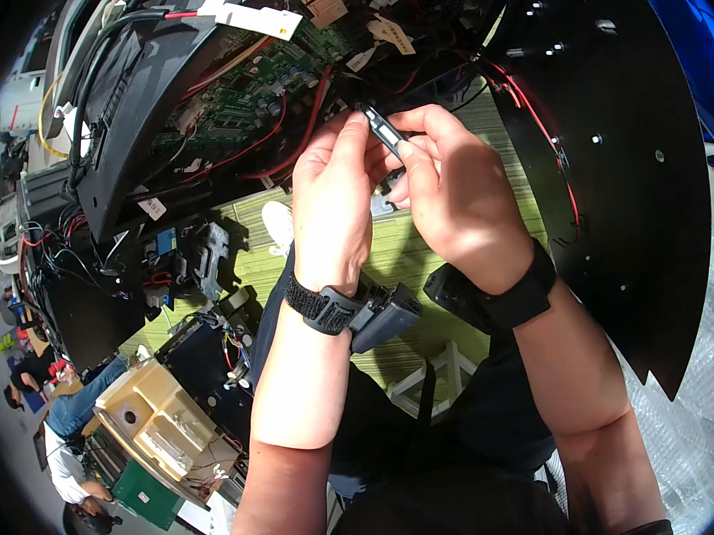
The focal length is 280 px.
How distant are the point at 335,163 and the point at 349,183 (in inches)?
0.66

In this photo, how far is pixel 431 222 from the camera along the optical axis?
15.4 cm

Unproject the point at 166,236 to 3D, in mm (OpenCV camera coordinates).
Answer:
(-519, -80, 609)

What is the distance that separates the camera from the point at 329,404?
0.220m

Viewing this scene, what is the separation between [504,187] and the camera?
0.457 ft

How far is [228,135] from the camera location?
0.194 metres

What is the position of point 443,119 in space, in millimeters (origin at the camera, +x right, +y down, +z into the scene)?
(51, -91, 145)

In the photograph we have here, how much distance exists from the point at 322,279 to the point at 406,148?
0.359 feet

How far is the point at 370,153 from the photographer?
22.2cm

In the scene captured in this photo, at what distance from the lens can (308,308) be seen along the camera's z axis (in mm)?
181

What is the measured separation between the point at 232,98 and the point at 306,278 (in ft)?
0.447

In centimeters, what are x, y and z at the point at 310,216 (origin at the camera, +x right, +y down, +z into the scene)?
(-3.0, -3.2, 17.0)

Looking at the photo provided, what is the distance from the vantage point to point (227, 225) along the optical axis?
2.548 ft

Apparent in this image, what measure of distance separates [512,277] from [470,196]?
0.052m

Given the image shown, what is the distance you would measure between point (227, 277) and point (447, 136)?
857mm

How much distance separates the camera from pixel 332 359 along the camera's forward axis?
0.671 ft

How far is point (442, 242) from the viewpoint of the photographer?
0.499 ft
